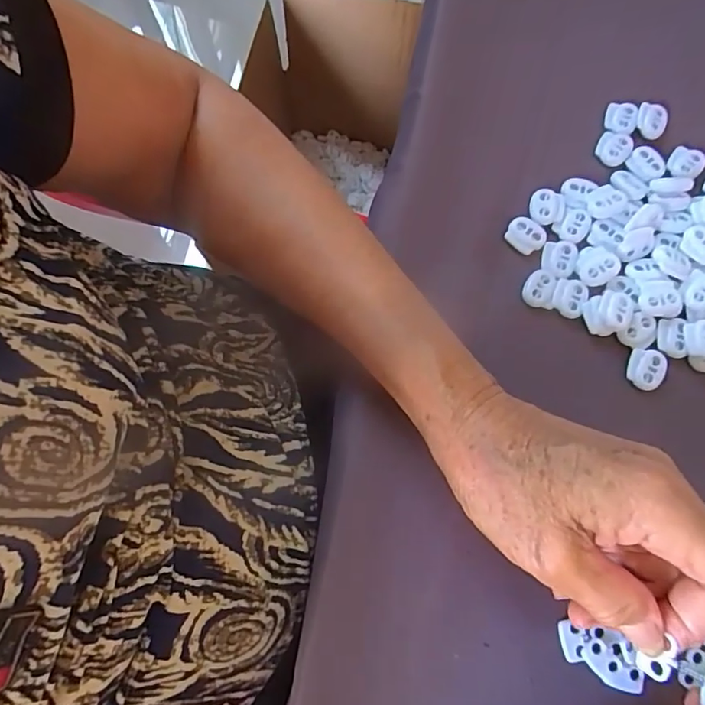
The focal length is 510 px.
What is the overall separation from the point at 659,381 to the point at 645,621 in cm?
12.7

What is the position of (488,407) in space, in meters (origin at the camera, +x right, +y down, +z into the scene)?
(0.055, 0.022, 0.208)

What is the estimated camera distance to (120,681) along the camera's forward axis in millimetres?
214

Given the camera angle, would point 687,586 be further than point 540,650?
No

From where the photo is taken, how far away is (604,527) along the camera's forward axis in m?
0.181

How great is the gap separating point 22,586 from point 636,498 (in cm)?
20.4

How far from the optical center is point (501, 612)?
250 mm

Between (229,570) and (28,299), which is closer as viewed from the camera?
(28,299)

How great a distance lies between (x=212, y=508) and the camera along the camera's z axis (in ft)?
0.809

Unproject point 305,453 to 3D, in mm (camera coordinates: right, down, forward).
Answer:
(-27, 58, 296)

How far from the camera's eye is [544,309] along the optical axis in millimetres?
286

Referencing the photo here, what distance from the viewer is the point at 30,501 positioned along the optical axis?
0.526ft

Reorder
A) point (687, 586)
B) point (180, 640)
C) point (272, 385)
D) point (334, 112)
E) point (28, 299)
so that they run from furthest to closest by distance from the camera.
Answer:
point (334, 112) → point (272, 385) → point (180, 640) → point (687, 586) → point (28, 299)

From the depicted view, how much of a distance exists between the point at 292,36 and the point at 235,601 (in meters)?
0.709

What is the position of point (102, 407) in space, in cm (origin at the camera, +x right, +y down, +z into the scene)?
(-9.0, 2.0, 18.5)

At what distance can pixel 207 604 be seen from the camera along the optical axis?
242 mm

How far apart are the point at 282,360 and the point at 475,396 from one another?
14.1 cm

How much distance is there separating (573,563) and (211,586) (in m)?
0.161

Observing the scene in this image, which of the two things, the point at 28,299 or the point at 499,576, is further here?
the point at 499,576

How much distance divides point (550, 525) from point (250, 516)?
144 millimetres

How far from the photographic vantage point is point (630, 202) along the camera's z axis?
0.295 meters

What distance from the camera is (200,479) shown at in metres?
0.244

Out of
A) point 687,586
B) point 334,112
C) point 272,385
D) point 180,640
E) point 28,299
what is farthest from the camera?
point 334,112
